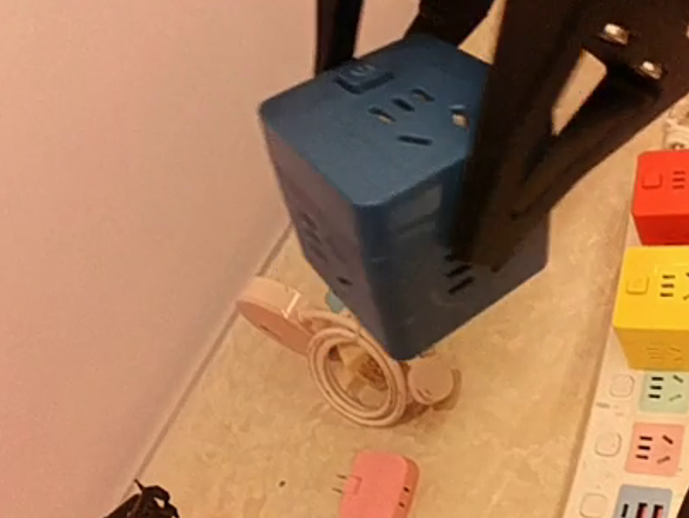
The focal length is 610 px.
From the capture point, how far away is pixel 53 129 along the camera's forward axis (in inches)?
23.40

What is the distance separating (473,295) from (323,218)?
0.044 meters

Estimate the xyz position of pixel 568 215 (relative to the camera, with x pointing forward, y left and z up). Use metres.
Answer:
(0.517, -0.200, 0.039)

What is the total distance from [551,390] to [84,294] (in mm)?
497

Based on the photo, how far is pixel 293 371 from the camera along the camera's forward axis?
615mm

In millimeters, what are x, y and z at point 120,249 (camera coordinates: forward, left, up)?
(664, 257, 9)

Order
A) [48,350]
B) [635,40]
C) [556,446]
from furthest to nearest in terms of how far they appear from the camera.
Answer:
[48,350]
[556,446]
[635,40]

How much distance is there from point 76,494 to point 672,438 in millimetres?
641

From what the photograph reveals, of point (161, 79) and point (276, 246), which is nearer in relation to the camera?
point (161, 79)

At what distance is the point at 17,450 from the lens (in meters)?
0.598

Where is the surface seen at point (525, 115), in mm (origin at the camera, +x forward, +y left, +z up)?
(113, -35, 28)

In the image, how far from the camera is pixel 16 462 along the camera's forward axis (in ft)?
1.961

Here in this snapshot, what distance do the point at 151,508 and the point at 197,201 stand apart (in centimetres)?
65.2

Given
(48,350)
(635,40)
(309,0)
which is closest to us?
(635,40)

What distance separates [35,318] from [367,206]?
59.6 centimetres

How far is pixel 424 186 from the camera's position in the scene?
0.413ft

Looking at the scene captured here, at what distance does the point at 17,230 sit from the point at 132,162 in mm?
154

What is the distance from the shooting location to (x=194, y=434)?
64.8 cm

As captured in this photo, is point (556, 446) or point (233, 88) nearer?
point (556, 446)

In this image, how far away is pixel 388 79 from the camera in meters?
0.153

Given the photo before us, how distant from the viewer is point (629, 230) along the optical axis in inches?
18.28

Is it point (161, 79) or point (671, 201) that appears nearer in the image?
point (671, 201)

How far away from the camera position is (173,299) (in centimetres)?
71.6
